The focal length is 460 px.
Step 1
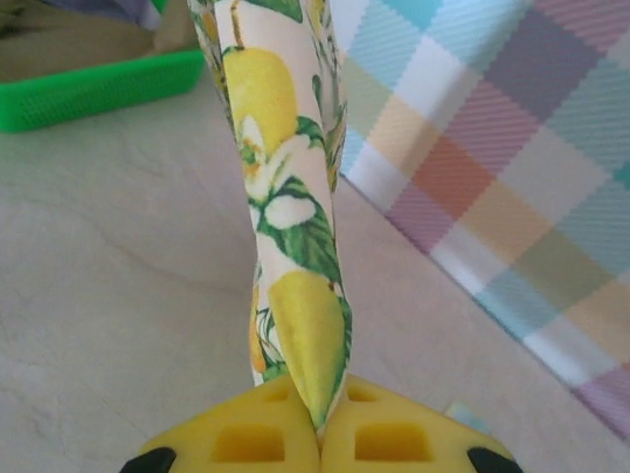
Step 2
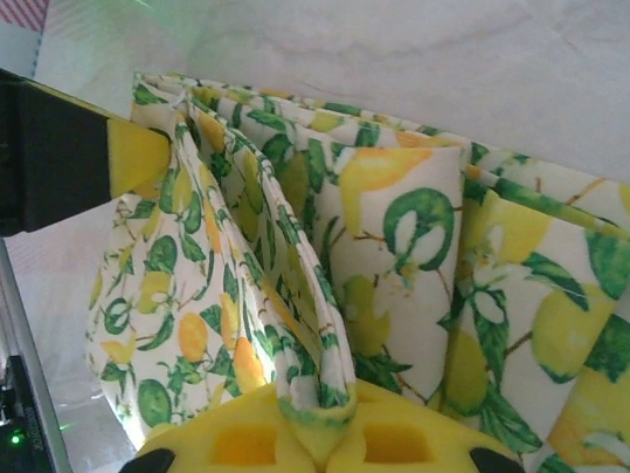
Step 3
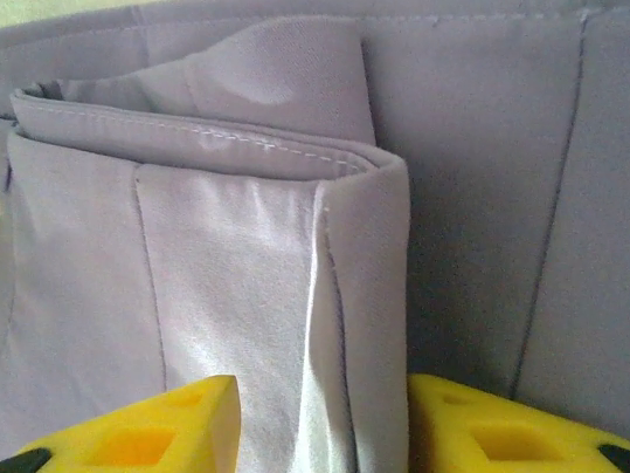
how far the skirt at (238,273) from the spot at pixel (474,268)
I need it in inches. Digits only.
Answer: 2.1
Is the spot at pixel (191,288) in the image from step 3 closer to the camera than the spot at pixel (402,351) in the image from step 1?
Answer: Yes
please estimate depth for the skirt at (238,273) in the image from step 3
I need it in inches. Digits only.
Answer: 4.3
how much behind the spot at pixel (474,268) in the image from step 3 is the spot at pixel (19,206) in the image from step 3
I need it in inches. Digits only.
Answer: 3.2
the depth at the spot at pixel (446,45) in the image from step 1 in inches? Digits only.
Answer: 21.1
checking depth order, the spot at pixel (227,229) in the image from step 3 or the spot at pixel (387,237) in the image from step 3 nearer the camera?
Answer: spot at pixel (387,237) in the image from step 3
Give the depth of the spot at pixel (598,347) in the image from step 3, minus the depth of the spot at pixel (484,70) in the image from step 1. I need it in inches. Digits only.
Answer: -17.4
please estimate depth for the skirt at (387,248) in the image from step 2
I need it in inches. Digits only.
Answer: 4.5
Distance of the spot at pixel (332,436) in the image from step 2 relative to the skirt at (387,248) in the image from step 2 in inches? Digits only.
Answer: 2.2
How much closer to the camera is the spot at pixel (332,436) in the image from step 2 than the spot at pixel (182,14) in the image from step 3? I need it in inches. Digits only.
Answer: 2.3
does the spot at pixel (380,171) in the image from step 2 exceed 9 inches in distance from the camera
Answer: No
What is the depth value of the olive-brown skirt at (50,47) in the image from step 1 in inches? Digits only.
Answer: 23.8
